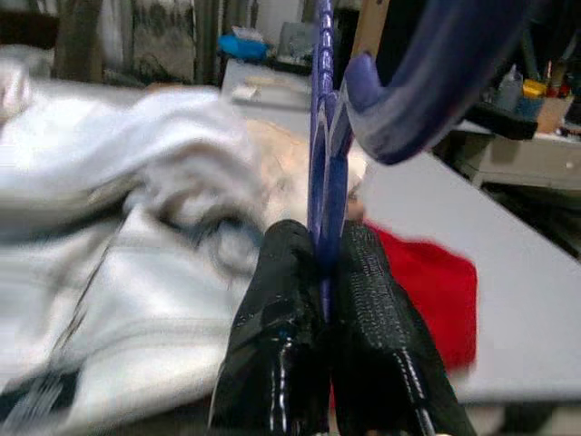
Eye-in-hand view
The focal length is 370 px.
How far does the camera sit from the spot at pixel <55, 175>? Reply in plain English.
About 0.263 m.

How far into the scene is the spot at pixel <197, 138>, counting from the camera? Reply in plain English.
Estimated at 0.240 m.

Find the distance between the spot at pixel <197, 138> and the spot at pixel <166, 239>. Reply in plain English.
Approximately 0.073 m.

Which one is more in the foreground, the spot at pixel <144, 251> or the spot at pixel <158, 329>? Reply in plain English.
The spot at pixel <158, 329> is in front.

Pick the nearer of the spot at pixel <68, 153> and the spot at pixel <543, 88>. Reply in plain English.
Should be the spot at pixel <68, 153>.

The spot at pixel <166, 239> — depth? Reply in plain English.
That's 0.204 m.

